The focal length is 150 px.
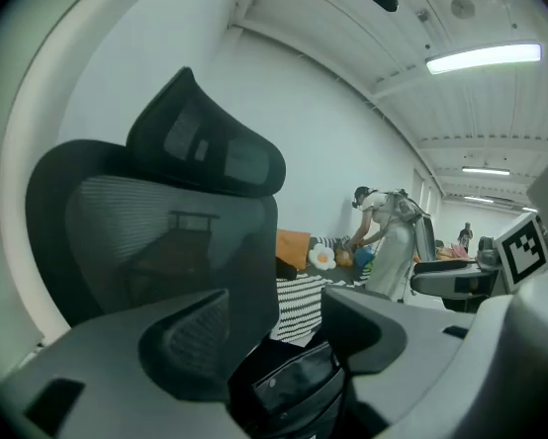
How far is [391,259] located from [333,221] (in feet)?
2.826

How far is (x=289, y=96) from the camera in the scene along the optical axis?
1289mm

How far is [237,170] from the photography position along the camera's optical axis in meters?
0.297

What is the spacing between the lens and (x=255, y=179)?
13.70 inches

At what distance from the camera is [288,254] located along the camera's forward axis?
1.361 meters

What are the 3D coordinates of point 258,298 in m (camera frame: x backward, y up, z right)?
(-0.388, -0.220, -0.043)

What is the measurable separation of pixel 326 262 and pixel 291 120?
156.2 cm

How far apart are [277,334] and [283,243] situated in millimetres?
743

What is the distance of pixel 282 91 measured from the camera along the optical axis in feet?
4.101

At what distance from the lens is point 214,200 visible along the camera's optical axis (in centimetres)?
27.1

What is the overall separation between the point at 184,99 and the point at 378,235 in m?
1.854

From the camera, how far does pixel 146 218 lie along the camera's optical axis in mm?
162

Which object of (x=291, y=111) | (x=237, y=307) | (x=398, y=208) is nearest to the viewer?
(x=237, y=307)

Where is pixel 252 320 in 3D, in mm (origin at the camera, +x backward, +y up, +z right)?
(-359, -275, -59)

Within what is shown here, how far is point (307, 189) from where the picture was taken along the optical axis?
158.0 cm

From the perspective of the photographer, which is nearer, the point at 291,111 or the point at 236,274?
the point at 236,274

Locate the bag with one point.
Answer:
(299, 395)

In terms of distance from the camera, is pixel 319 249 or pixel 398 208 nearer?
pixel 398 208
